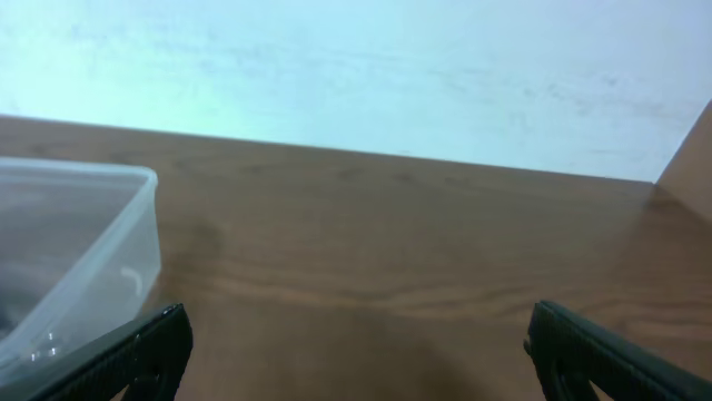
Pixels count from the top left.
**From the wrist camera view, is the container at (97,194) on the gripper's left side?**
Yes

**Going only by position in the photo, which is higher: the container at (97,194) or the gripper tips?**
The container at (97,194)

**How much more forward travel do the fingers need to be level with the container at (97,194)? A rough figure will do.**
20 centimeters

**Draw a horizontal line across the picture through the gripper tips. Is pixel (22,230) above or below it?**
Above

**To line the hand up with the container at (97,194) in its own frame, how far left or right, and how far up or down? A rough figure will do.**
Left by 22 centimeters / down by 5 centimeters

